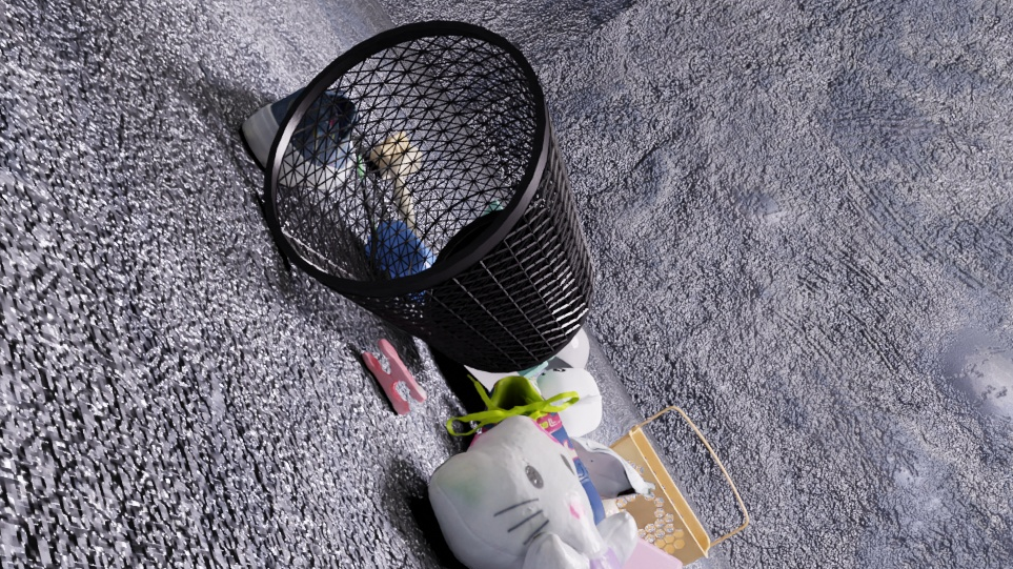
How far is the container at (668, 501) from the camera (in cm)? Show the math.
Edge pixels: (634, 425), (712, 547)
Real span ≈ 18.8 cm
Span in the image = √((712 − 634)² + (547 − 425)²) = 145 px
Focal length ≈ 970 px
Distance from the camera = focal length × real span / span in the image = 970 × 18.8 / 145 = 125.8 cm
